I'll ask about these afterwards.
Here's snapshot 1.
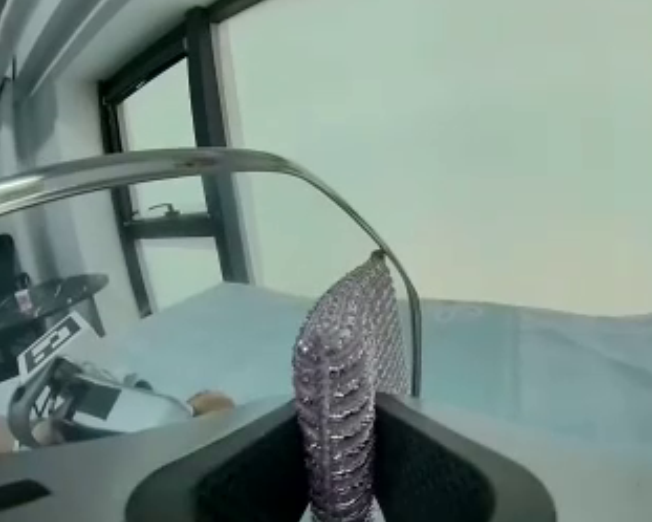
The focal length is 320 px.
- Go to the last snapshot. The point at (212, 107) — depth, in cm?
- approximately 115.3 centimetres
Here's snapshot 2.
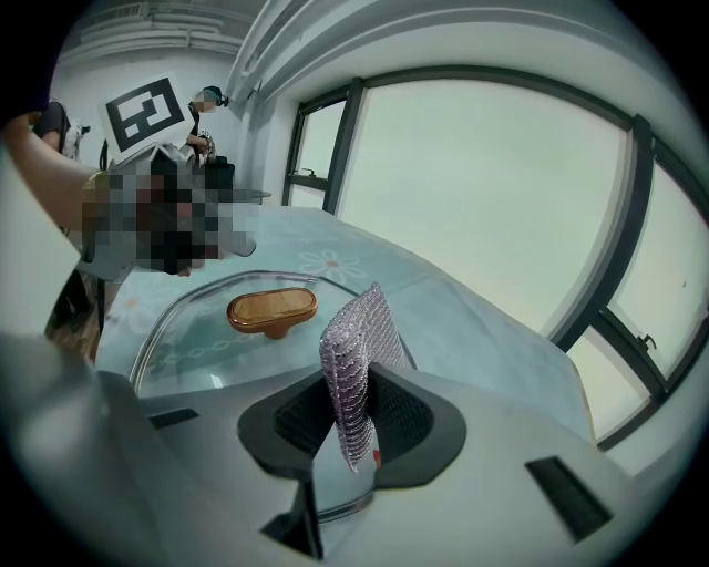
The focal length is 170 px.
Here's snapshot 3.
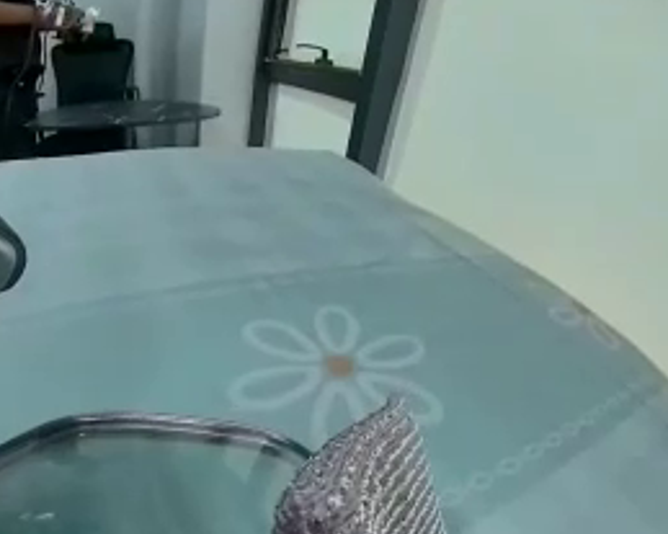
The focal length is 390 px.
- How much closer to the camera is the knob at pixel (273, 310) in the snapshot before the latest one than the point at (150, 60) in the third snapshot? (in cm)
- 208.3 centimetres
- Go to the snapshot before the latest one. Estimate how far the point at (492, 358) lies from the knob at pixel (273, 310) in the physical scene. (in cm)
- approximately 33.9 centimetres
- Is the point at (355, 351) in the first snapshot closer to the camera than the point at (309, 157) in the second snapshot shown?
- yes
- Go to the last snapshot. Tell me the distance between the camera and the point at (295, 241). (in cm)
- approximately 46.0 centimetres
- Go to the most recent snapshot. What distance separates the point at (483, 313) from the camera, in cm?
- approximately 39.1 centimetres
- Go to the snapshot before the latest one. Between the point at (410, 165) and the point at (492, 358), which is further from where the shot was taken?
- the point at (410, 165)
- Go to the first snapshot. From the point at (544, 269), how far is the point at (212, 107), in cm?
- approximately 131.9 centimetres
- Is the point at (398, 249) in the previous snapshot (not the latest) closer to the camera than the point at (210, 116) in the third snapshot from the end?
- yes
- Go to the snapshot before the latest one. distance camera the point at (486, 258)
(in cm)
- approximately 67.3 centimetres
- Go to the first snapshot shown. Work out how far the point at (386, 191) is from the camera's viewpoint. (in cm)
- approximately 98.3 centimetres
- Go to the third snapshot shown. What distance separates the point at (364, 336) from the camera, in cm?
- approximately 31.6 centimetres
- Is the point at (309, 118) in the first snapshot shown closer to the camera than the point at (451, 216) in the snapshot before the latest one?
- no
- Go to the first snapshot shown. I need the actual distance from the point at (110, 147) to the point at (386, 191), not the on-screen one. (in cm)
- approximately 168.1 centimetres
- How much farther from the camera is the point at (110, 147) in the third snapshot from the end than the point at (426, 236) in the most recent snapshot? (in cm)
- 106.5 centimetres
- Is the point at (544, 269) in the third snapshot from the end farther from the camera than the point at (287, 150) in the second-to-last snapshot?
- no
